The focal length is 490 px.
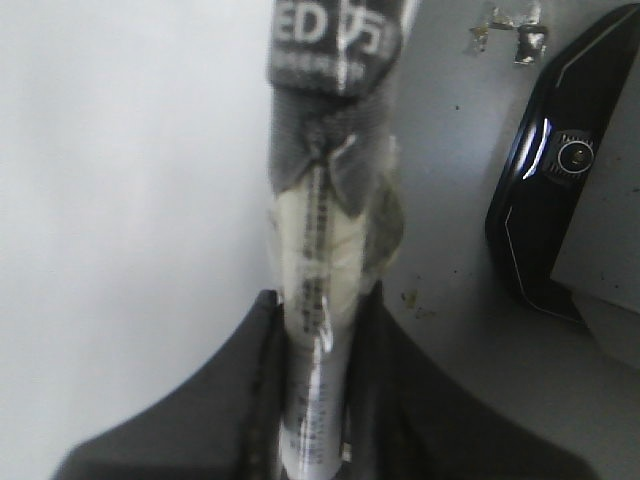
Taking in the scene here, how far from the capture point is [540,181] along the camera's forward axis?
82.3 cm

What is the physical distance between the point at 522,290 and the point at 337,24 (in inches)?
33.89

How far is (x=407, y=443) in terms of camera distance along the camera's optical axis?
0.06 m

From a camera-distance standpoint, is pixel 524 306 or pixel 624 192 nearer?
pixel 624 192

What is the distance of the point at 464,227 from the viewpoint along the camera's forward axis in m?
0.96

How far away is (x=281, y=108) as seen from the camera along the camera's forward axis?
0.266 feet

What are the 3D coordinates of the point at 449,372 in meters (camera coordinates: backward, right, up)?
(-0.999, 0.261, -0.313)

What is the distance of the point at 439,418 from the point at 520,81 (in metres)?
0.96

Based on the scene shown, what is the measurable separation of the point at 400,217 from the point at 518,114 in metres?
0.91

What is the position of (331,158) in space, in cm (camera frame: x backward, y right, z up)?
(-8.2, 0.2, 1.0)

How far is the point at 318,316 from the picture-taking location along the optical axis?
9.6 cm

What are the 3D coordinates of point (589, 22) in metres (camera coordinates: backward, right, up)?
(-0.889, 0.483, 0.351)

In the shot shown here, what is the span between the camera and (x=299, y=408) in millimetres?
104

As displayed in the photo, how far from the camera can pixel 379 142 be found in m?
0.08

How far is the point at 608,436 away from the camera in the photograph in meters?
0.94

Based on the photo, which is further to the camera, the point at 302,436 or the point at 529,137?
the point at 529,137

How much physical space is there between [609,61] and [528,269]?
1.155 ft

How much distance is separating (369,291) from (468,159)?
2.947 ft

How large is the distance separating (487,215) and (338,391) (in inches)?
35.52

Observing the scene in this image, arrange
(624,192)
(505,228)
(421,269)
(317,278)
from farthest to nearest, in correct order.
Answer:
(421,269) > (505,228) > (624,192) > (317,278)

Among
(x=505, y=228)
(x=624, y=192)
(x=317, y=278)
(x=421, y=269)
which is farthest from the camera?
(x=421, y=269)

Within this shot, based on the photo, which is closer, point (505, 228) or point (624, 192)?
point (624, 192)

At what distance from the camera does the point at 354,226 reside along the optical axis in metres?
0.09
